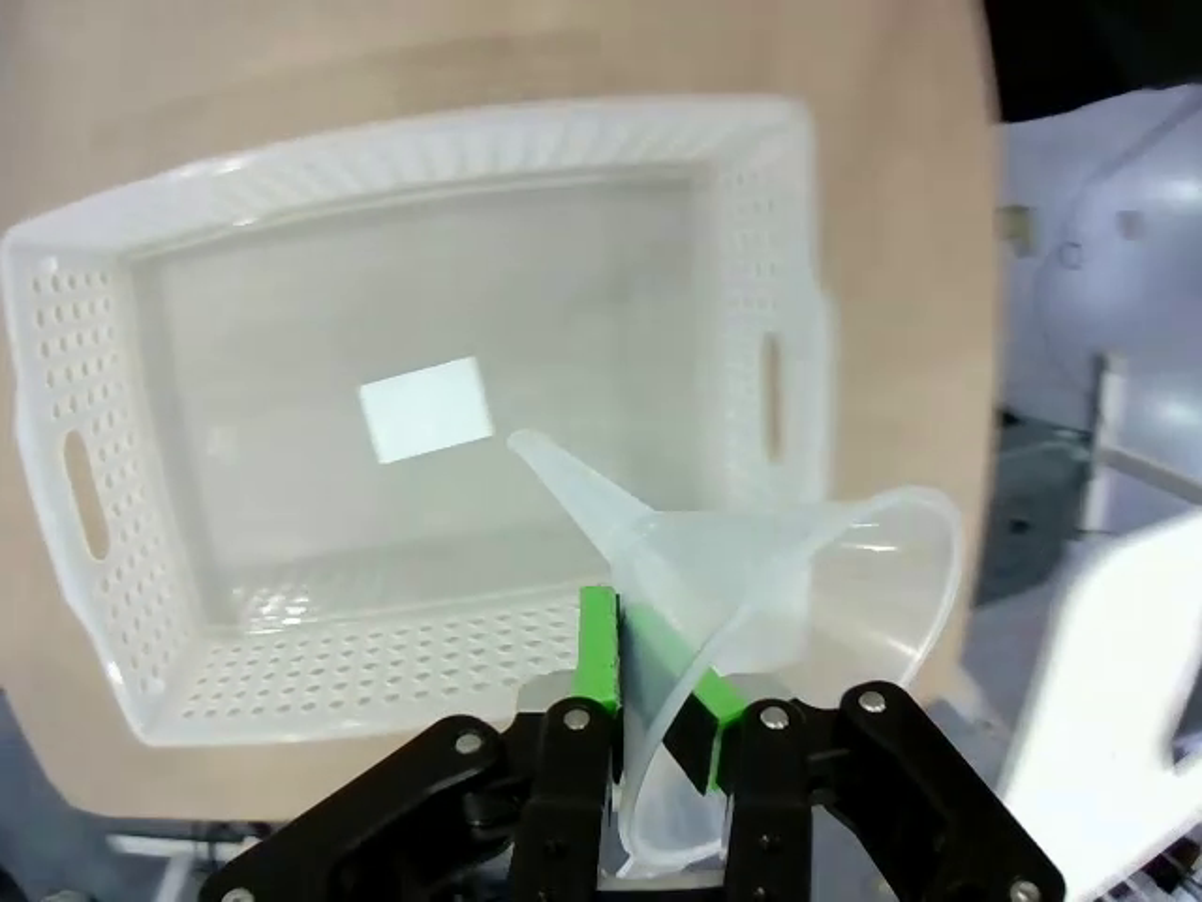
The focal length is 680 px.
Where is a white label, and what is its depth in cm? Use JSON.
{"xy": [423, 408], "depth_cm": 28.6}
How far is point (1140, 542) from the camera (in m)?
0.411
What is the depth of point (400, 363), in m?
0.279
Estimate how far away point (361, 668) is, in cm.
27.3
